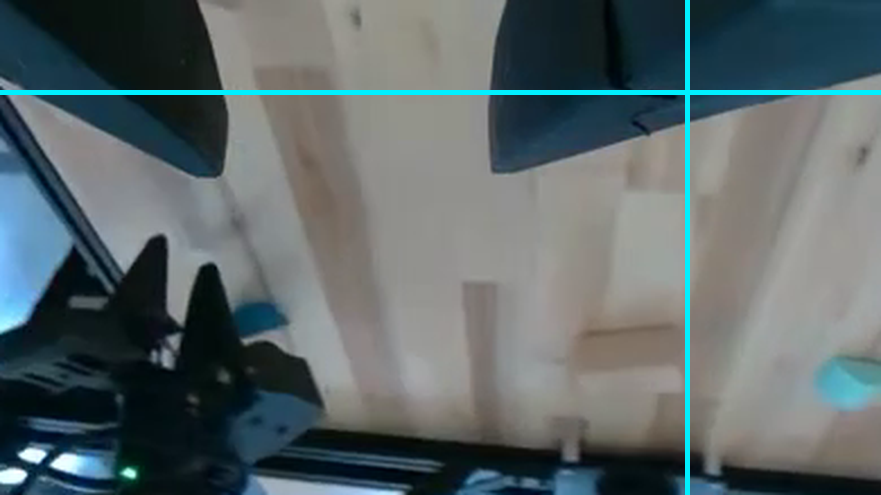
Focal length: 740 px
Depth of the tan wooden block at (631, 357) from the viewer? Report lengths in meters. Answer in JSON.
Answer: {"result_m": 0.448}
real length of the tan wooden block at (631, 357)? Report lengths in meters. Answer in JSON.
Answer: {"result_m": 0.065}
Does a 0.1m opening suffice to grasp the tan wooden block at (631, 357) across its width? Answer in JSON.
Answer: {"result": true}
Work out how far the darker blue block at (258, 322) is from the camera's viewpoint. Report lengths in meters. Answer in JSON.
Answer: {"result_m": 0.499}
